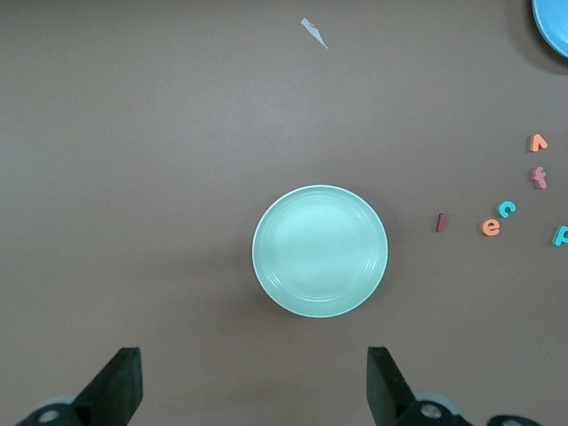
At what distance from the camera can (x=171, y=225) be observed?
1.892 feet

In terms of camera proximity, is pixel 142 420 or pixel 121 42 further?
pixel 142 420

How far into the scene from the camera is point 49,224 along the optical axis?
0.574 m

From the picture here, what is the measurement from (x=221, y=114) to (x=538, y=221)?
505 mm

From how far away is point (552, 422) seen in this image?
0.620m

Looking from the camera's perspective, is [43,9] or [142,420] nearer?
[43,9]

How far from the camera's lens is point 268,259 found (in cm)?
57.3

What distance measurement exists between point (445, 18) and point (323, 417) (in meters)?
0.635

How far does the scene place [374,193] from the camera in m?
0.574

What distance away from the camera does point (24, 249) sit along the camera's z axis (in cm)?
57.8

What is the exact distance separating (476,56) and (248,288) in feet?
1.573

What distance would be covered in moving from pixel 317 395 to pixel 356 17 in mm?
578

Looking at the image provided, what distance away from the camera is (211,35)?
0.545 meters

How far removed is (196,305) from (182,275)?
0.053 meters

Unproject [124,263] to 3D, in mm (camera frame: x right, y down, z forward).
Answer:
(-244, 77, 582)

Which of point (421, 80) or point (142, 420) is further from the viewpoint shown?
point (142, 420)

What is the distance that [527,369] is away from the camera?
2.000 feet

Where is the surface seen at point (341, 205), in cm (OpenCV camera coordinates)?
(8.4, -1.2, 56.4)

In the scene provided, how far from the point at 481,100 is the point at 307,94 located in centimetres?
25.6

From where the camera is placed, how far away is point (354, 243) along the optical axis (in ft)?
1.886

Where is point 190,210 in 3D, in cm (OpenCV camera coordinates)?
(-14.1, -0.4, 57.4)
